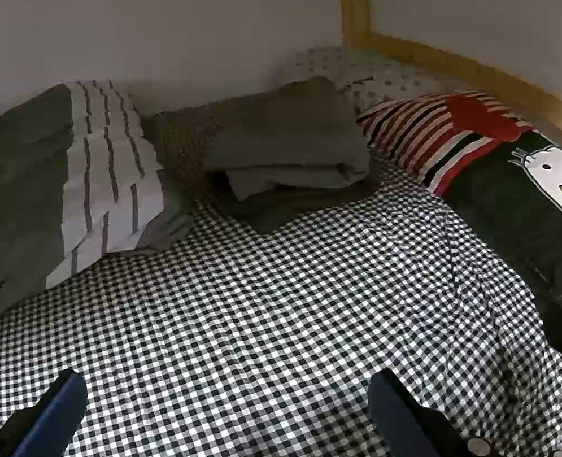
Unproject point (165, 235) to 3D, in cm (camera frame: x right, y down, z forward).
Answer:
(-18.9, 1.0, 54.6)

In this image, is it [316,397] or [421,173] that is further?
[421,173]

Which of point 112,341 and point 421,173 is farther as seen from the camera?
point 421,173

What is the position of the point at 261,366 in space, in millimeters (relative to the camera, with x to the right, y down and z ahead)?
(-20, 155, 366)

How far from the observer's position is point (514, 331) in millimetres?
379

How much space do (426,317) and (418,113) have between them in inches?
20.44

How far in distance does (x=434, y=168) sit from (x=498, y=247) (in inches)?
8.67

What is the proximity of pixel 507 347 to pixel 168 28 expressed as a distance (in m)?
1.25

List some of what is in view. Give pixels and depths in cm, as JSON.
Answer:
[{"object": "checked bed", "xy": [233, 357], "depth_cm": 37.5}]

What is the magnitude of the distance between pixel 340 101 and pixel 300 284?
37.6 centimetres

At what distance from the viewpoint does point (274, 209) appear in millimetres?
562

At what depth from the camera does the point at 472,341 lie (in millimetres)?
375

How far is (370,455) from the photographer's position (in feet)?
0.91

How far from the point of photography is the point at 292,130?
1.764 ft

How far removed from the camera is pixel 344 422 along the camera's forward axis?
309 millimetres

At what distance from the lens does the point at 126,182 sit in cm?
54.2

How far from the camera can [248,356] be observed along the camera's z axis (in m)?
0.38

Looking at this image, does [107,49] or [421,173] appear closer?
[421,173]
